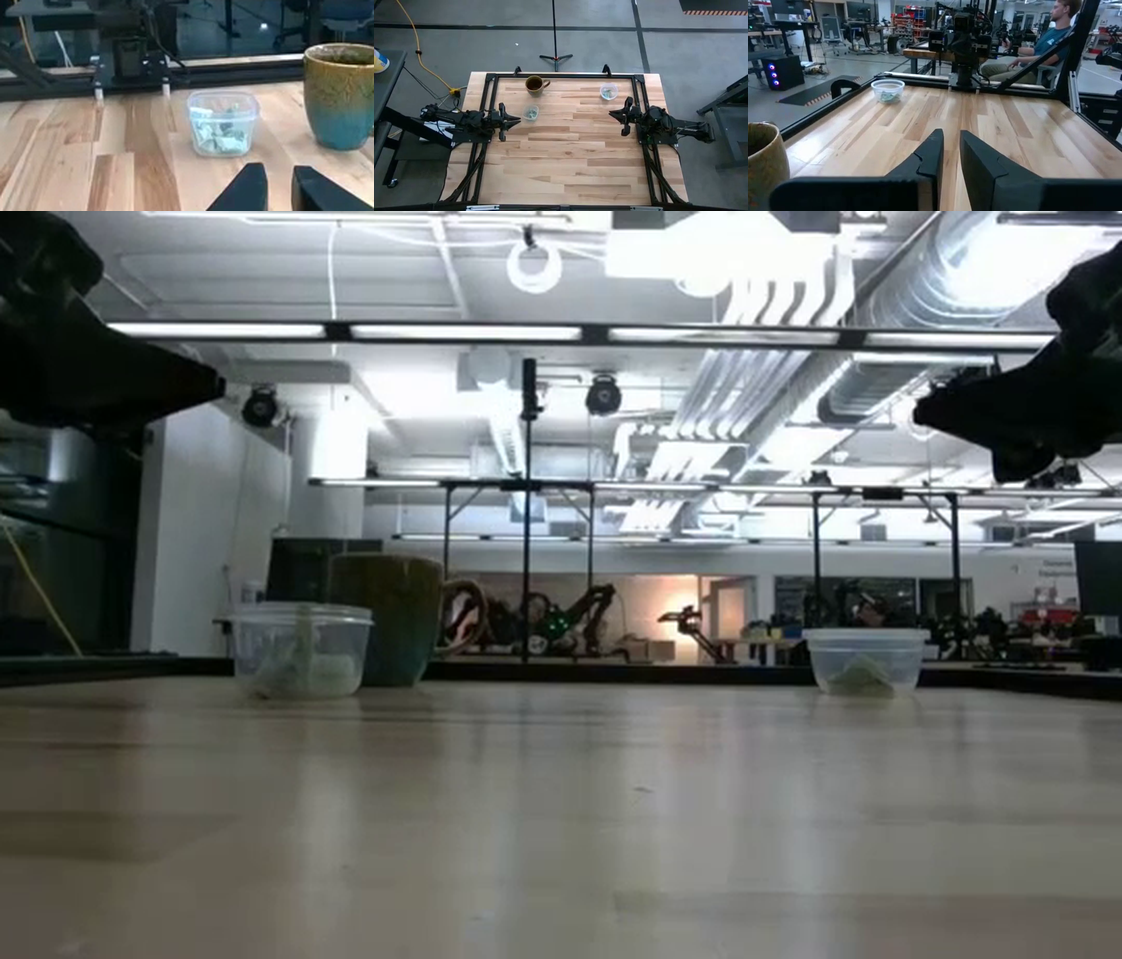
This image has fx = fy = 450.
Q1. How far is the brown ceramic mug @ column 354, row 97 from where the picture was taken? (Unit: inches)
A1. roughly 19.0 inches

Q2. Is the gap between the camera and the spot at column 23, row 178 smaller than 11 inches?
A2. no

Q3. please estimate depth for the spot at column 365, row 92
(Unit: inches)
A3. roughly 18.9 inches

Q4. Report the depth value at the spot at column 354, row 0. (Unit: inches)
A4. roughly 95.5 inches

Q5. The spot at column 357, row 159 is how far from the camera? (Unit: inches)
A5. roughly 20.1 inches

Q6. Which is nearer in depth, the spot at column 163, row 173 or the spot at column 101, row 101?
A6. the spot at column 163, row 173

Q7. What's the camera depth reading for the spot at column 276, row 91? (Unit: inches)
A7. roughly 29.0 inches

